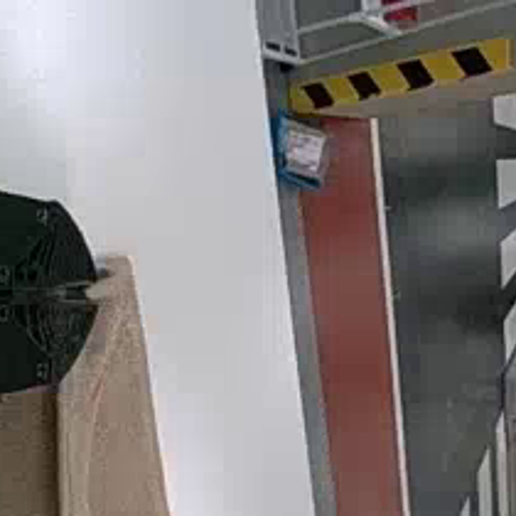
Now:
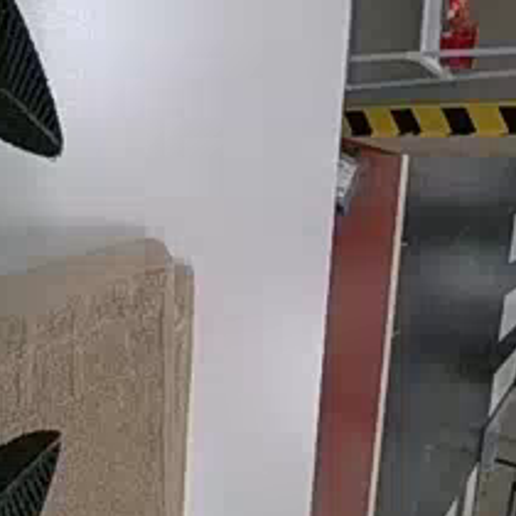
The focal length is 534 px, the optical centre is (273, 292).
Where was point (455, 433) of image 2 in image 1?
[474, 386]
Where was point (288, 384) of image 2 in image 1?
[259, 337]
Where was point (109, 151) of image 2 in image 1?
[26, 132]
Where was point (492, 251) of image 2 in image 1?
[480, 201]
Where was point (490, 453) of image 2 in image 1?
[513, 399]
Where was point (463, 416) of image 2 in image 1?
[479, 368]
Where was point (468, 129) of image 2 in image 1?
[425, 80]
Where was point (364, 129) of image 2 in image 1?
[325, 99]
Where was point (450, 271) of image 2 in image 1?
[441, 227]
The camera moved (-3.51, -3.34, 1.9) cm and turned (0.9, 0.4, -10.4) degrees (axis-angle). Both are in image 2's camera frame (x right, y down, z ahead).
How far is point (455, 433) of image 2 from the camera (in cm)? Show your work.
Same point in image 1: (474, 386)
Lens distortion: small
Without the rotation = (474, 386) rotated by (-0.9, -0.4, 10.4) degrees = (449, 429)
Parallax in x = 449 - 455 = -6 px, too small to triangulate
Depth ≈ 494.0 cm
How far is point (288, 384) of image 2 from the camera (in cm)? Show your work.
Same point in image 1: (259, 337)
Lens distortion: small
Without the rotation = (259, 337) rotated by (-0.9, -0.4, 10.4) degrees = (247, 342)
Parallax in y = 342 - 384 = -42 px
Pixels from centre = 342 - 292 = 50 px
Depth = (focal length × move down - pixels from centre × move ahead) / parallax = (534 × (-3.34) - 50 × 1.9) / (-42) = (-1783.56 - 95) / (-42) = -1878.56 / (-42) = 44.7 cm
